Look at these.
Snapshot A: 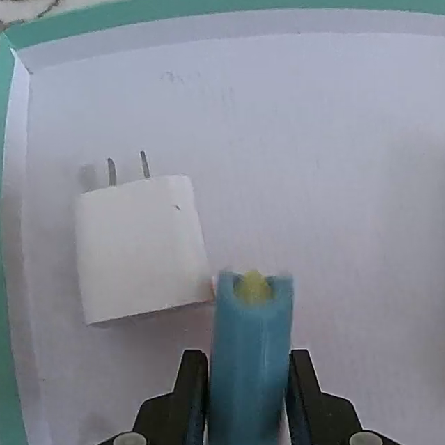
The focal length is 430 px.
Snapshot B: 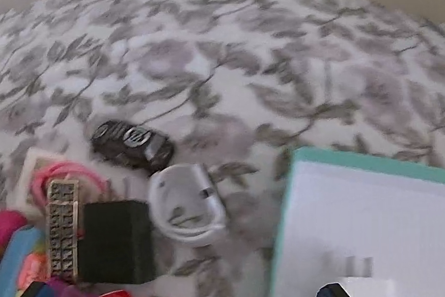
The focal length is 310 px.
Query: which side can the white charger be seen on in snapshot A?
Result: left
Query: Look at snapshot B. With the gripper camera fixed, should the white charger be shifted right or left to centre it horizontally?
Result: left
